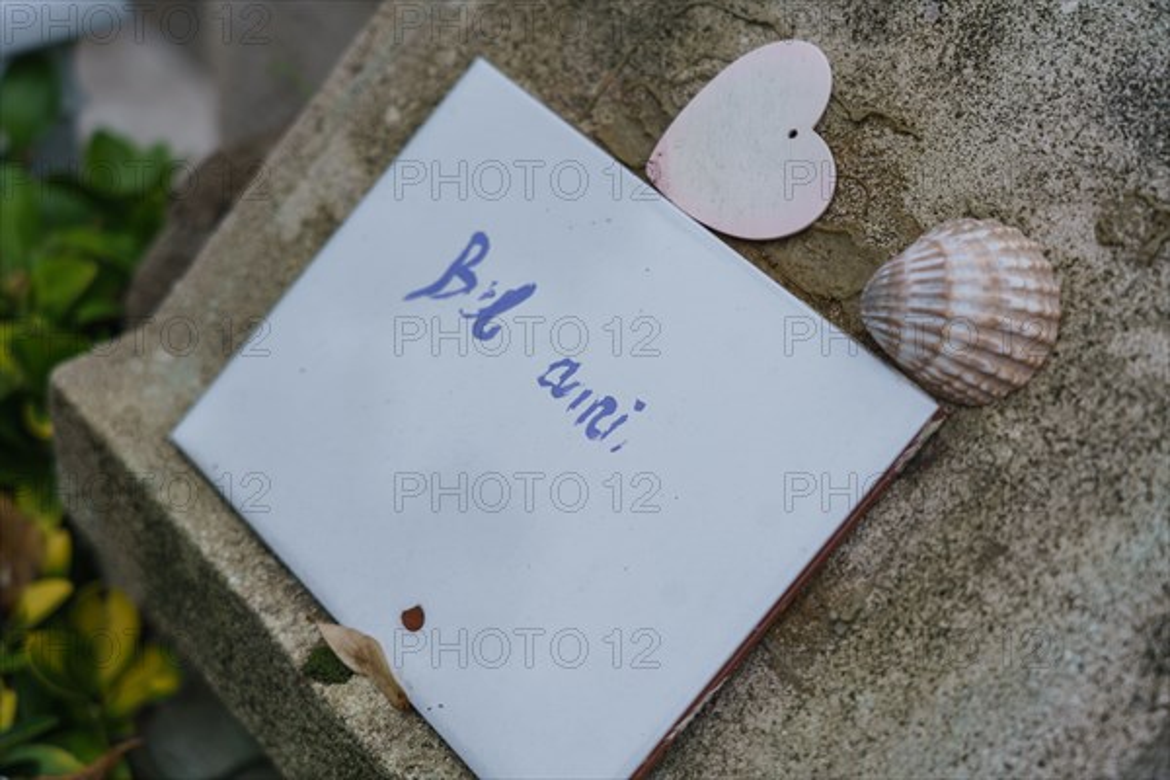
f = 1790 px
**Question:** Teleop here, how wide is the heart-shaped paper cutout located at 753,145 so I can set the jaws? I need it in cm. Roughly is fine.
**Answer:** It's about 5 cm across.

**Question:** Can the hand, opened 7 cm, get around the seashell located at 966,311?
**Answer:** yes

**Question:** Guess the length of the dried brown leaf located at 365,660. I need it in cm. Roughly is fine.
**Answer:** Around 3 cm, longest side.

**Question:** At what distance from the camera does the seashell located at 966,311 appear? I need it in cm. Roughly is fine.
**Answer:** I'd say 37 cm.

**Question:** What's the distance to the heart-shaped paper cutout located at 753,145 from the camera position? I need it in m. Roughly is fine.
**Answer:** That's 0.40 m.

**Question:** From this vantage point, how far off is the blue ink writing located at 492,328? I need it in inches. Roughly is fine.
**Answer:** I'd estimate 16 in.

